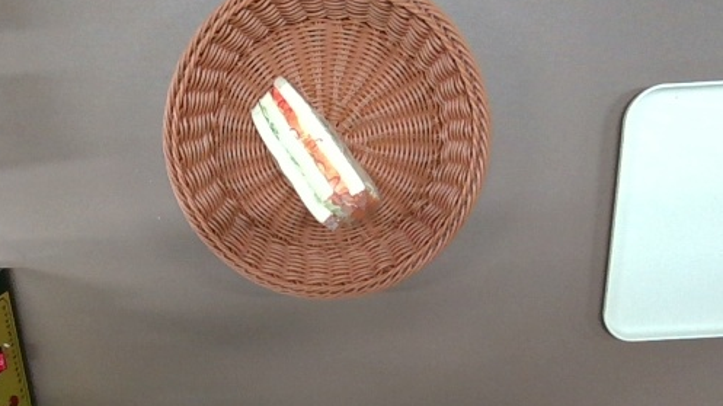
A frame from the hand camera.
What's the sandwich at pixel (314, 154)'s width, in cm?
It measures about 5.3 cm.
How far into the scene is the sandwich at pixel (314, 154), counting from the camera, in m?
Its depth is about 0.466 m.
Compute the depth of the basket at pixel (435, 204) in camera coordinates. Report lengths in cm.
54.4 cm or so.
